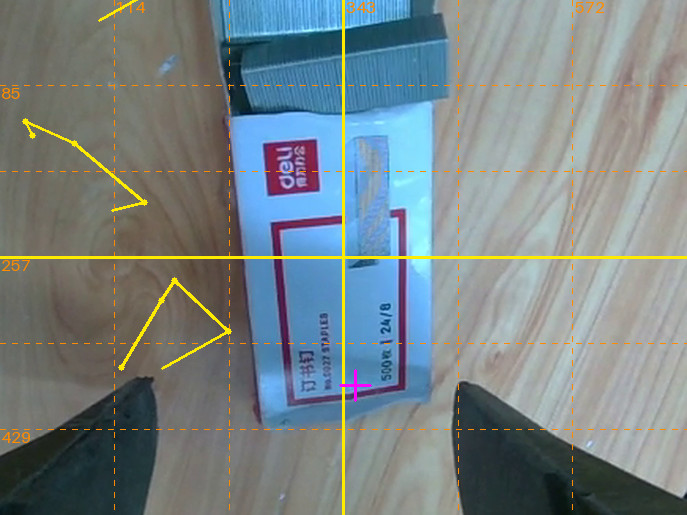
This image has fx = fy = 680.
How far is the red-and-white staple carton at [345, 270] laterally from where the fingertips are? Right 0.009 m
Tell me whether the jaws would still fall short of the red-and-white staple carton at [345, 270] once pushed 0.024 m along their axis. No
